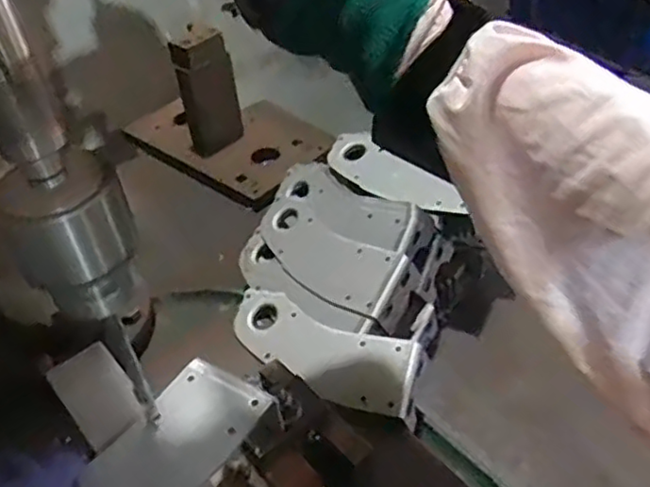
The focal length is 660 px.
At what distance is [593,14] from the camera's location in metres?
1.040

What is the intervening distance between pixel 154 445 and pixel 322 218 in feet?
1.003

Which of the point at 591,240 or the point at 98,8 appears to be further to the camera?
the point at 98,8

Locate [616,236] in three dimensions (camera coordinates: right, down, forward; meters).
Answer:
(0.112, -0.003, 0.258)

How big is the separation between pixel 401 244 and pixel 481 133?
11.41 inches

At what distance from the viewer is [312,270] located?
0.598m

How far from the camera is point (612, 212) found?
258 mm

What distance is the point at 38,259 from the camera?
26.7 cm

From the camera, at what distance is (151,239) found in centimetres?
82.6

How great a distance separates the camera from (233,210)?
0.819 meters

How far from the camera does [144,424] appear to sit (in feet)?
1.245

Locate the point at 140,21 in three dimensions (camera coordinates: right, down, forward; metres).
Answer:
(-0.334, -0.401, 1.181)

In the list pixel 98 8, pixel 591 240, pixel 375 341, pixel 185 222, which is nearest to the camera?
pixel 591 240

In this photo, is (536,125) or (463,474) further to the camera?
(463,474)

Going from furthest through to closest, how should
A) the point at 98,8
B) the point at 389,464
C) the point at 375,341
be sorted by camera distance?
the point at 98,8 → the point at 375,341 → the point at 389,464

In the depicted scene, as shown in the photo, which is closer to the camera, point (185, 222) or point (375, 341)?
point (375, 341)

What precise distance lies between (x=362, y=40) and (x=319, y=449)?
29.5 cm

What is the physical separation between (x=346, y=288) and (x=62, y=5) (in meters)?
0.871

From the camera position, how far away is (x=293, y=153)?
2.909ft

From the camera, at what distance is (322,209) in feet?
2.079

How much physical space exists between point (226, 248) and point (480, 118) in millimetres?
551

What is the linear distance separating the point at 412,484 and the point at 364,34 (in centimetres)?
31.2

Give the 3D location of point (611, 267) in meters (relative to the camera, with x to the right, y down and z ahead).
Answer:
(0.113, 0.009, 0.264)
